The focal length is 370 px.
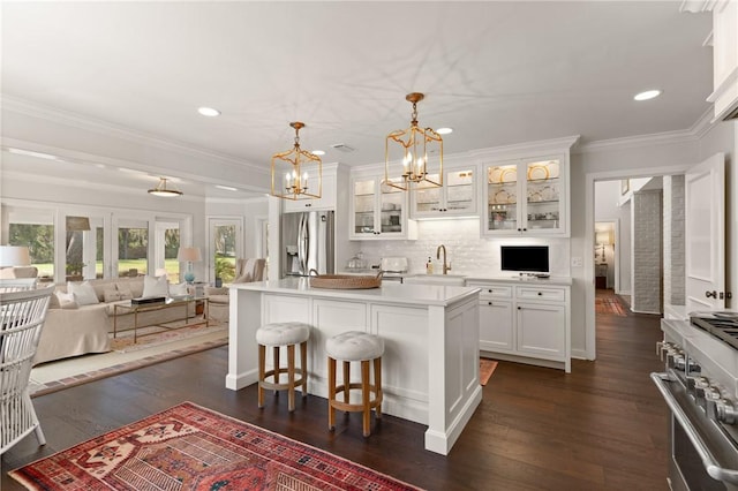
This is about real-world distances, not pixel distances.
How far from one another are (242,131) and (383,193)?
2153 millimetres

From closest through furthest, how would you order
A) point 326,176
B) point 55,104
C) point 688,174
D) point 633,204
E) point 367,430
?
1. point 367,430
2. point 55,104
3. point 688,174
4. point 326,176
5. point 633,204

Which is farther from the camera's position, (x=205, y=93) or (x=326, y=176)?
(x=326, y=176)

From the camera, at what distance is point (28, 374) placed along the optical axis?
237 centimetres

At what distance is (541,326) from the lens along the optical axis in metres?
3.99

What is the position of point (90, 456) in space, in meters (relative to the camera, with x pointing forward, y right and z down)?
(2.27, -1.73, 1.31)

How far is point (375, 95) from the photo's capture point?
114 inches

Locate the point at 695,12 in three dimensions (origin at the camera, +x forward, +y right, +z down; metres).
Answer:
(1.84, 1.65, -1.18)

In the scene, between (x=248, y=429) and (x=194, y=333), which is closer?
(x=248, y=429)

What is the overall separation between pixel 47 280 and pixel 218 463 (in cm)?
648

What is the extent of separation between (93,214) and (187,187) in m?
1.79

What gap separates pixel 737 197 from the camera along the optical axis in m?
2.95

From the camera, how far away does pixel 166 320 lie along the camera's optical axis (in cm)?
613

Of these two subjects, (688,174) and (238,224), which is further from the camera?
(238,224)

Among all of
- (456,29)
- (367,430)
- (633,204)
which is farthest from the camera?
(633,204)

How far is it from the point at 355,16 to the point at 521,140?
2782 mm

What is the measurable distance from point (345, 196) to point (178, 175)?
2.21 metres

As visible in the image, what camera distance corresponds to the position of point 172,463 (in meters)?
2.20

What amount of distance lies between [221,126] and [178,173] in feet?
3.34

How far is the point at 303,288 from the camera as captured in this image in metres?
3.10

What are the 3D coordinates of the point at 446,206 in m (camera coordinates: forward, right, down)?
(4.84, 1.03, -0.51)

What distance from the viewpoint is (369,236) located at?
5.34 m

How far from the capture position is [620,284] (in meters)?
9.63
